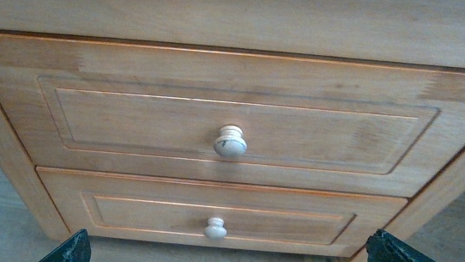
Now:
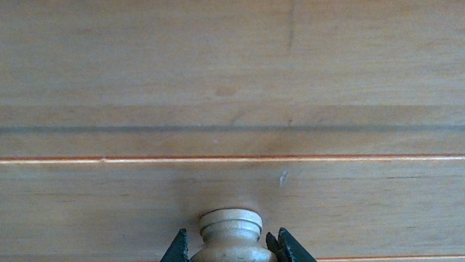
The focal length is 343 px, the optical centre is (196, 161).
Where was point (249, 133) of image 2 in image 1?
[236, 92]
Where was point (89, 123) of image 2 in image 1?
[192, 85]
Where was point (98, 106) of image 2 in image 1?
[196, 80]
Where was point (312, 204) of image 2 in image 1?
[258, 124]
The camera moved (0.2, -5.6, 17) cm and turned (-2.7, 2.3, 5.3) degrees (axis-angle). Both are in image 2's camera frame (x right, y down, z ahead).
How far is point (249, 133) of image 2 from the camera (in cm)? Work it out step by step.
Same point in image 1: (236, 92)
Lens distortion: small
Without the rotation = (236, 92) rotated by (2.7, -2.3, -5.3) degrees = (215, 72)
Shift in y = 72 − 133 = -61 px
Pixels from centre = 72 − 161 = -89 px
Depth = (focal length × move down − pixels from centre × move ahead) / shift = (343 × (-5.6) − (-89) × 17) / (-61) = (-1920.8 − (-1513)) / (-61) = -407.8 / (-61) = 6.7 cm
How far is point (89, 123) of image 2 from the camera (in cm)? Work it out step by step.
Same point in image 1: (192, 85)
Lens distortion: small
Without the rotation = (192, 85) rotated by (2.7, -2.3, -5.3) degrees = (170, 69)
Shift in x = 170 − 89 = 81 px
Pixels from centre = 170 − 196 = -26 px
Depth = (focal length × move right − pixels from centre × move ahead) / shift = (343 × 0.2 − (-26) × 17) / 81 = (68.6 − (-442)) / 81 = 510.6 / 81 = 6.3 cm
